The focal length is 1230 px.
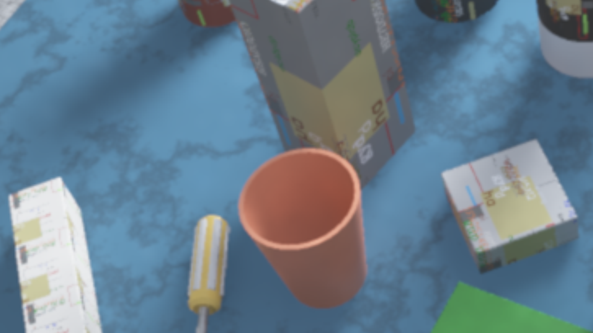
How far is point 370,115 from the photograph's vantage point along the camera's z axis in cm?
86.7

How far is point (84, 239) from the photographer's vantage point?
0.931 m

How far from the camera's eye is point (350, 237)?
0.792 m

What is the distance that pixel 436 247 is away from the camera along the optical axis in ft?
2.821

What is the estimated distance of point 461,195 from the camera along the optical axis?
33.42 inches

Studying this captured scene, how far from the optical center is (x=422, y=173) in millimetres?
902

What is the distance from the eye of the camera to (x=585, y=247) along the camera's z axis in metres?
0.832

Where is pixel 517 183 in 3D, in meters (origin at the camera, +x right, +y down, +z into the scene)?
(0.153, 0.012, 0.844)

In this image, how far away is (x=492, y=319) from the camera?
0.778 meters

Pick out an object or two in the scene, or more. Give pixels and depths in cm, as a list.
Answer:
- box (59, 309): 84.7 cm
- cup (304, 214): 85.8 cm
